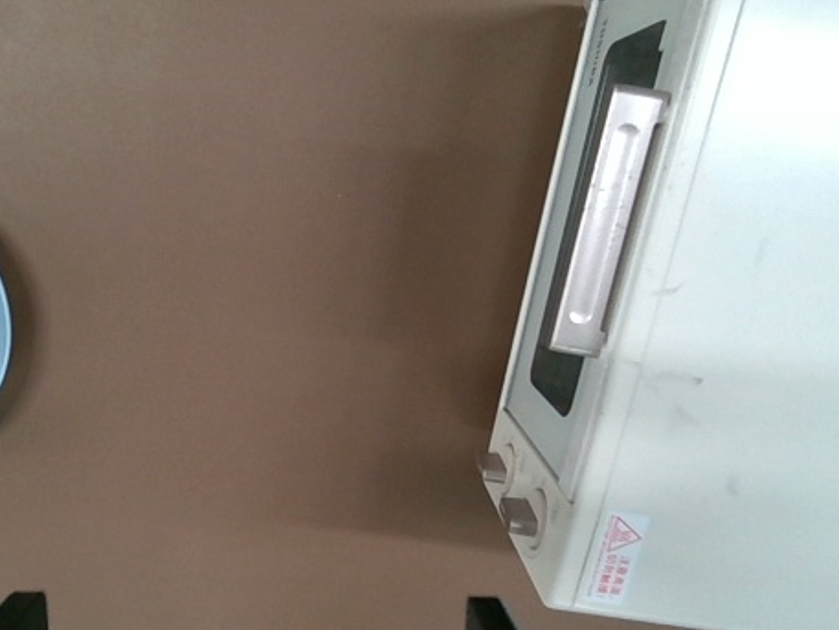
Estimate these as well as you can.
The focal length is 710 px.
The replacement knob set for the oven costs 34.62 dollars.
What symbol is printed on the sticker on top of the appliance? The sticker has a red warning triangle on it.
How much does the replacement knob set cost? The replacement knob set costs 34.62 dollars.
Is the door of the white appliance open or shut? The appliance's door is shut.
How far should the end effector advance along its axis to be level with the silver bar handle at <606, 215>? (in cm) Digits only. 21.2
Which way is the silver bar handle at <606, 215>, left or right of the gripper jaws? right
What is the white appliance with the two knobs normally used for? It looks like a toaster oven, which is used for toasting, baking or heating food.
